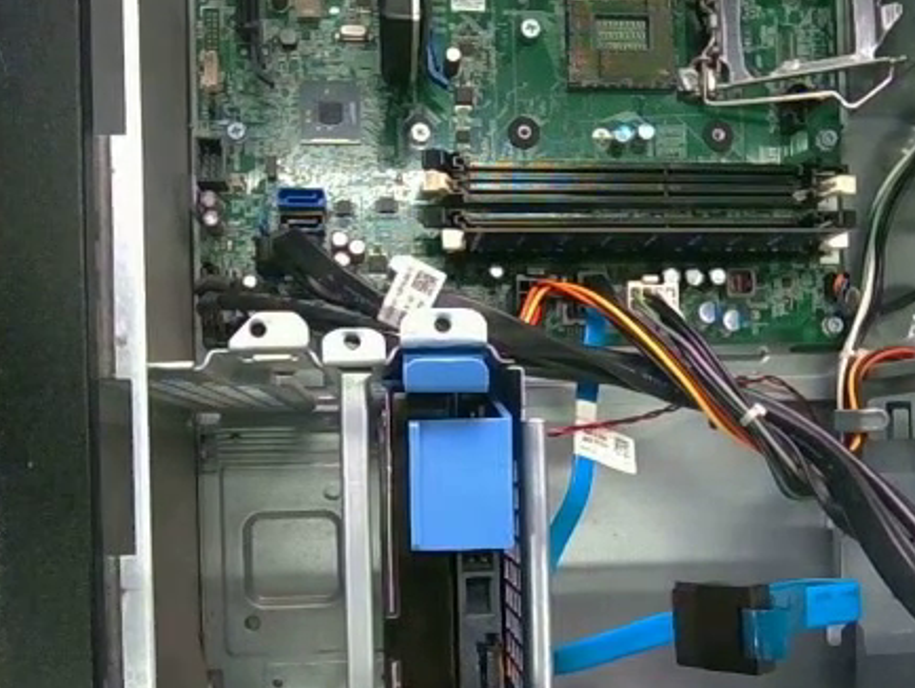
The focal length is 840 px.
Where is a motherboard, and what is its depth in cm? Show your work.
Position in the image: (477, 106)
Endpoints: (195, 142), (840, 142)
Size in the image = 840 - 195 = 645 px
Actual size ~ 24.5 cm
Depth = focal length * actual size / size in the image = 840 * 24.5 / 645 = 31.9 cm
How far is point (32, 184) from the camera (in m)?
0.145
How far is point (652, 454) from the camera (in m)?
0.337
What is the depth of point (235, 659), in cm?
31.4
